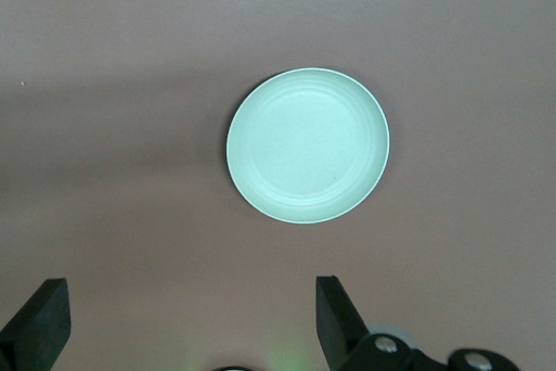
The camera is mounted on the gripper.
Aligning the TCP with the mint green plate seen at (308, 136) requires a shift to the right.
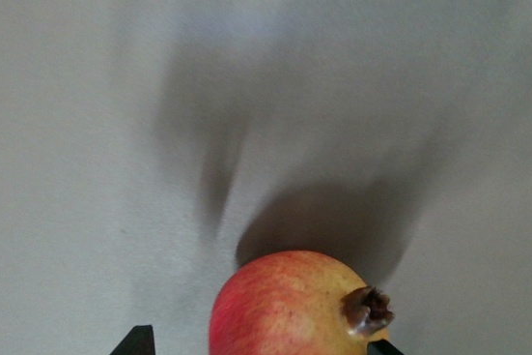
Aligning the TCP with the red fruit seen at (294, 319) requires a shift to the right.
